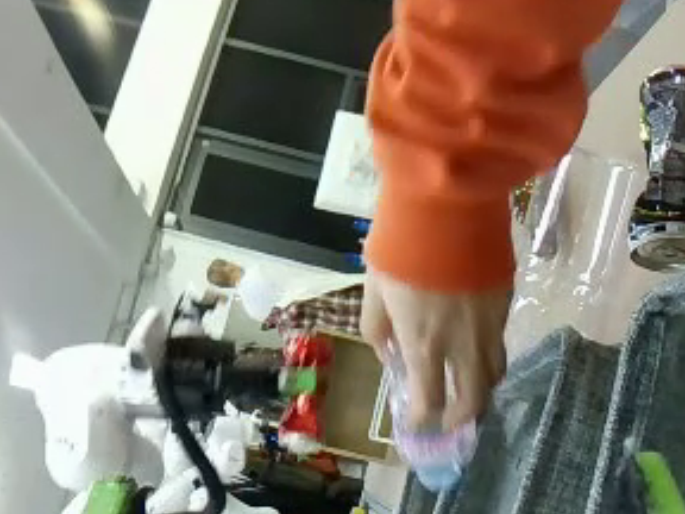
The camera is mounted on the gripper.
What's the range from the camera to the spot at pixel (89, 182)?
4.56 meters
Estimate the camera's range to the black can at pixel (681, 167).
0.51 meters
depth of the spot at pixel (110, 79)
5.16 meters
Could you estimate how far the spot at pixel (512, 336) is from the camera?
0.99 meters
depth check: the spot at pixel (576, 434) vs the spot at pixel (660, 317), which is farther
the spot at pixel (576, 434)
Camera-to-spot at pixel (329, 260) range?
5.28 meters
Quick check: how far is the spot at pixel (89, 182) from the spot at pixel (660, 317)?
4.47 meters
